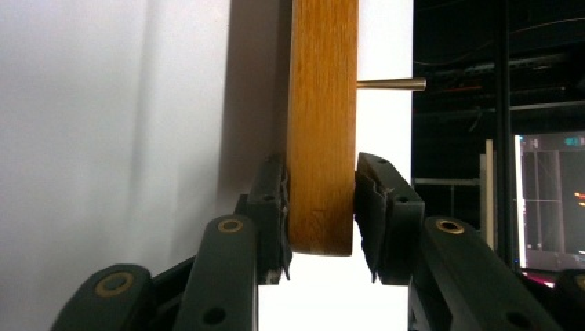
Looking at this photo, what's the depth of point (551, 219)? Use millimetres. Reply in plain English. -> Point (551, 219) has a depth from the camera of 1570 mm.
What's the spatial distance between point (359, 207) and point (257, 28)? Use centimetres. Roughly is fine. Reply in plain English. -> Measured point to point, point (359, 207) and point (257, 28) are 10 cm apart.
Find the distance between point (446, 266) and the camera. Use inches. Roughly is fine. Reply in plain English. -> The distance between the lens and point (446, 266) is 2 in.
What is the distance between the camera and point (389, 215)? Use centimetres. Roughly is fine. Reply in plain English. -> From where the picture was taken, point (389, 215) is about 8 cm away.
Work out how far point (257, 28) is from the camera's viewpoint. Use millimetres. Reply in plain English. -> The estimated depth of point (257, 28) from the camera is 147 mm.
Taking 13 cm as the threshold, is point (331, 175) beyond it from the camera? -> no
